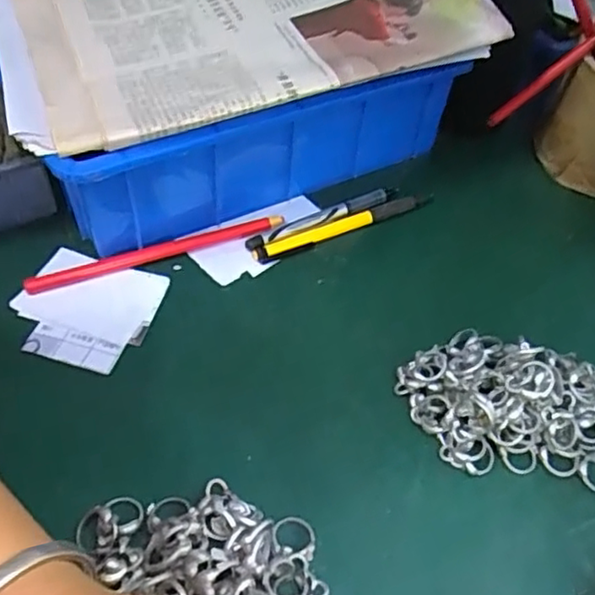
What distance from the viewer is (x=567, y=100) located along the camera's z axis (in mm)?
440

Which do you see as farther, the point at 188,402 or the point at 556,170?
the point at 556,170

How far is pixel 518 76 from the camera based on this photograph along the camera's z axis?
488 mm

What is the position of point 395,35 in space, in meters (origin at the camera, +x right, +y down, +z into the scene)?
(0.061, -0.163, 0.381)

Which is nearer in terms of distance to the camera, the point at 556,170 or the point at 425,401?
the point at 425,401

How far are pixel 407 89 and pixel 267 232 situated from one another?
13.1 cm

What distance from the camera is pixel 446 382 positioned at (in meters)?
0.341

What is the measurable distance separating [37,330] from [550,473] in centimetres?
29.9

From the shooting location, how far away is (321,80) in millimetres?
353

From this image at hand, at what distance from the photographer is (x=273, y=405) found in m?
0.348

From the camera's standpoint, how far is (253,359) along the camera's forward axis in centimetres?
36.6

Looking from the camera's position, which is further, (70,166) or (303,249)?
(303,249)

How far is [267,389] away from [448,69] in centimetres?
23.9

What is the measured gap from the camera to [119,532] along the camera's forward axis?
0.946 ft

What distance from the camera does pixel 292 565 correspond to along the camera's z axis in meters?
0.286

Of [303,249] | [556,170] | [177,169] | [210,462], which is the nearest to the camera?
[210,462]

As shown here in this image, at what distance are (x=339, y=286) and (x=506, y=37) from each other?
0.610 ft

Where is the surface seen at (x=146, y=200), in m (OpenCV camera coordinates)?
(-0.093, -0.060, 0.382)

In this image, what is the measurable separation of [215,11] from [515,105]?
220 mm

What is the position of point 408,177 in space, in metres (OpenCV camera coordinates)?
(0.082, -0.089, 0.457)

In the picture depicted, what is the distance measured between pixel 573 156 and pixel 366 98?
6.81 inches

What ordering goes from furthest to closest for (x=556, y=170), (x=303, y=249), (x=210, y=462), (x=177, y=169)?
(x=556, y=170)
(x=303, y=249)
(x=177, y=169)
(x=210, y=462)

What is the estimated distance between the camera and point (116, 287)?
390 mm
